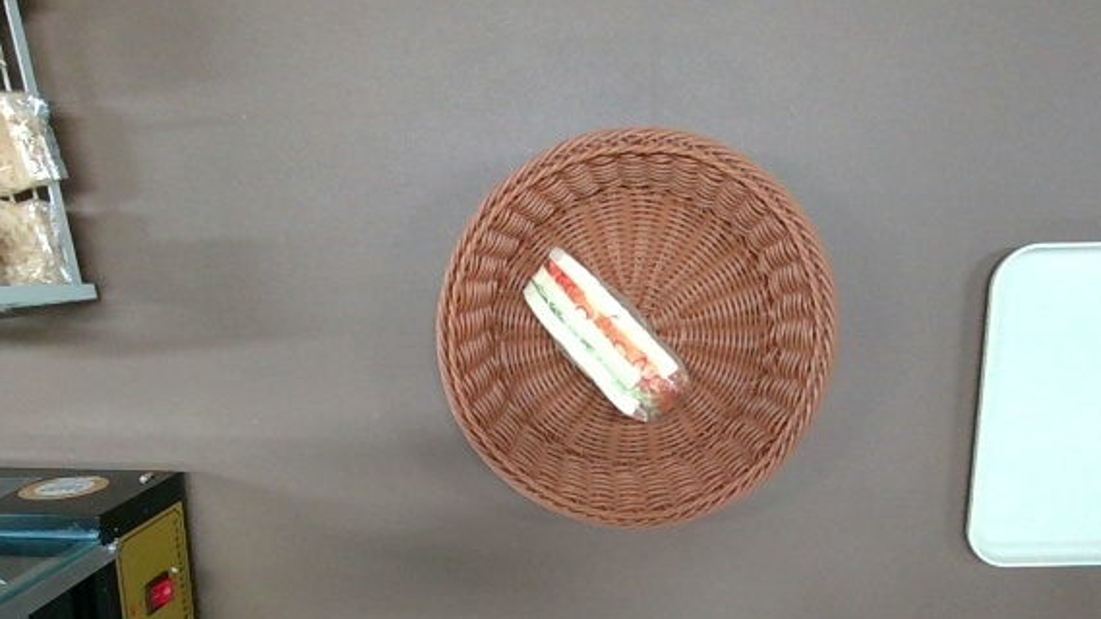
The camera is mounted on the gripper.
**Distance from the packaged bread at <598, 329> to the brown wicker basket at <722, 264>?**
about 13.2 centimeters

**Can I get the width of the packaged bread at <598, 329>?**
about 5.3 centimeters

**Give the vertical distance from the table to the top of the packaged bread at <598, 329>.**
about 12.8 centimeters

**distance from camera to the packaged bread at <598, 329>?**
about 51.8 centimeters

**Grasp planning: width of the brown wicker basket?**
about 29.0 centimeters

